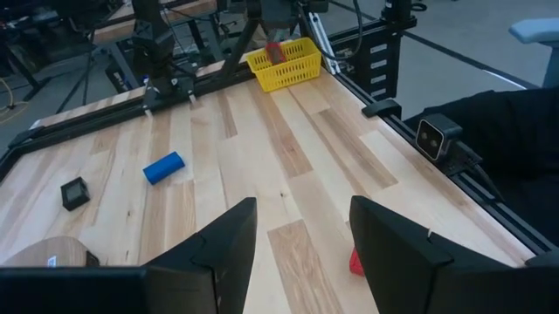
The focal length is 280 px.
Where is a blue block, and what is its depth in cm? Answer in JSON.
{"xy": [163, 167], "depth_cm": 46.6}
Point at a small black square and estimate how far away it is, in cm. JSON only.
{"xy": [75, 194], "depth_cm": 46.3}
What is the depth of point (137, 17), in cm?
56.1
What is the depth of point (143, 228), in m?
0.393
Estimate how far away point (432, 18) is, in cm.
307.1
